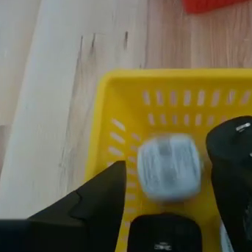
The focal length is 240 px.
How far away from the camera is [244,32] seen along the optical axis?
16.5 centimetres

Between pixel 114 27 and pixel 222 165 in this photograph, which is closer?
pixel 222 165

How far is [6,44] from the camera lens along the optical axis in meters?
0.21

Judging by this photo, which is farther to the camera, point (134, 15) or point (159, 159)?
point (134, 15)

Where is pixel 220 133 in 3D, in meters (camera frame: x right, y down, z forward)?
(0.045, 0.004, 0.110)

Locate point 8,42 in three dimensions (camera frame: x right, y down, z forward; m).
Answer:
(-0.099, -0.071, 0.212)

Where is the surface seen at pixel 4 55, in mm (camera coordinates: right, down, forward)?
(-100, -59, 208)

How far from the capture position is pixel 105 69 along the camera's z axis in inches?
7.16

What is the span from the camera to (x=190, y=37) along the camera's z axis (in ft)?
0.57

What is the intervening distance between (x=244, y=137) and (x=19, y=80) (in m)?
0.17

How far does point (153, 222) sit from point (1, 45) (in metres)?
0.20

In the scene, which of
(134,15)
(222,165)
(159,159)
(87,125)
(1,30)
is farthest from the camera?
(1,30)

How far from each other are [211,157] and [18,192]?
13.0 cm

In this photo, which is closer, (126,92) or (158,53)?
(126,92)

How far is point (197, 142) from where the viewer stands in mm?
144

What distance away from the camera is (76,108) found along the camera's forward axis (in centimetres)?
17.7

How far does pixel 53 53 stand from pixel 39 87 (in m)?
0.03

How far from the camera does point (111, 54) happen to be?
0.18 meters

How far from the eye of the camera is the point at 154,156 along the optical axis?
0.374 ft

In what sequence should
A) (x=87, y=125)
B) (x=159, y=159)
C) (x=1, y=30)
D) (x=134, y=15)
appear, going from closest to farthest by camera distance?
(x=159, y=159)
(x=87, y=125)
(x=134, y=15)
(x=1, y=30)

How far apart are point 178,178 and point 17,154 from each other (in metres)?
0.12

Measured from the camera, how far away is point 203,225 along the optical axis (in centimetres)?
13.2
